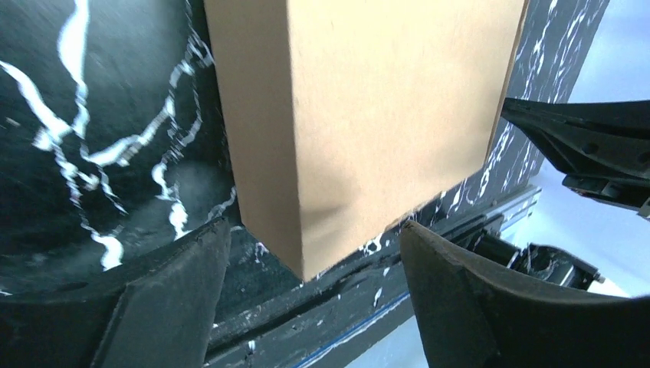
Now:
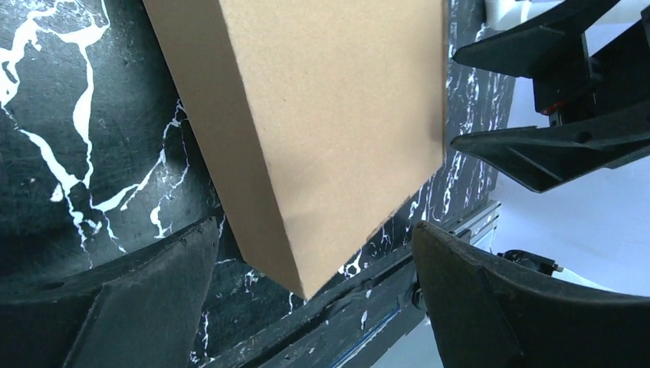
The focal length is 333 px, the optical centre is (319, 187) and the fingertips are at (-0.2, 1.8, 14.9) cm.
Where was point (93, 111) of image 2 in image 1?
[87, 46]
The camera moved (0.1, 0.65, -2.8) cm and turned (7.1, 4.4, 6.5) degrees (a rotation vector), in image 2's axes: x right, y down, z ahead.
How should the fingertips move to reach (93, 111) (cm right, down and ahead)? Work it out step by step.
Same point in image 1: (87, 46)
Lens distortion: small
Corrected for the turn = (87, 46) rotated by (-7.1, -4.4, -6.5) degrees = (44, 114)
Parallax in x = 44 - 93 = -49 px
Pixels from centre = 44 - 319 = -275 px
Depth = (focal length · move right - pixels from centre · move ahead) / parallax = (333 · 0.1 - (-275) · (-2.8)) / (-49) = (33.3 - 770) / (-49) = -736.7 / (-49) = 15.0 cm
Right of the camera = (x - centre x) · depth / focal length = (93 - 319) · 15.0 / 333 = -10.2 cm
Down from the camera = (y - centre y) · depth / focal length = (111 - 187) · 15.0 / 333 = -3.4 cm
Offset = (right, down, depth) - fingertips = (-10.2, -3.4, 15.0) - (-0.2, 1.8, 14.9) = (-10.0, -5.2, 0.1) cm
Between the fingers? no
